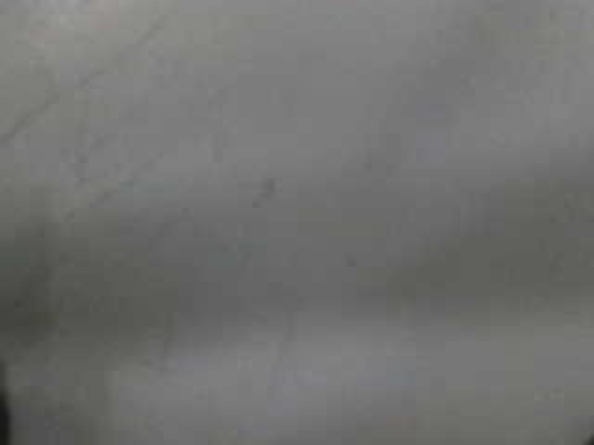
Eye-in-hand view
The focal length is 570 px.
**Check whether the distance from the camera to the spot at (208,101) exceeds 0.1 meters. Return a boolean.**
false

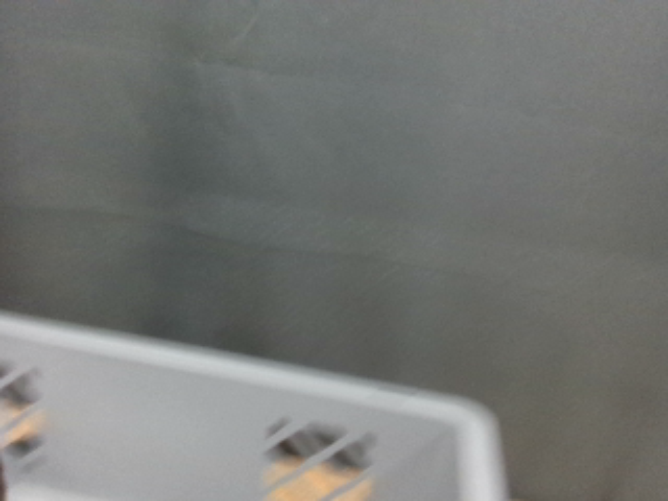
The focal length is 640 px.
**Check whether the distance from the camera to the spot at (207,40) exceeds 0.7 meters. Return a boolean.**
false

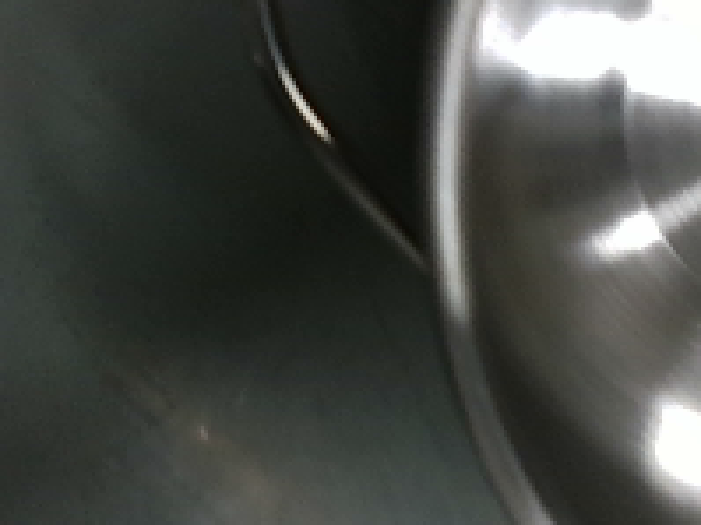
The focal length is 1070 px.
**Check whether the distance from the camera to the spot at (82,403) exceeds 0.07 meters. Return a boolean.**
true

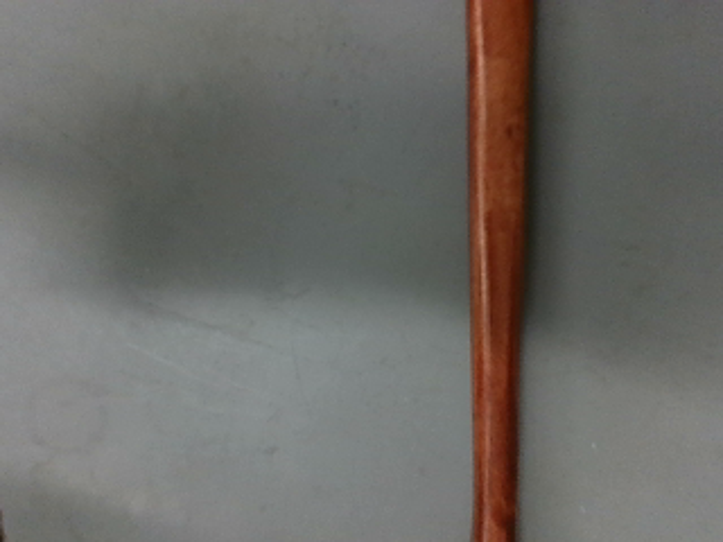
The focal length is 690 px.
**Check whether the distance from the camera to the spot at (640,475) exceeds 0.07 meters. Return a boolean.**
true

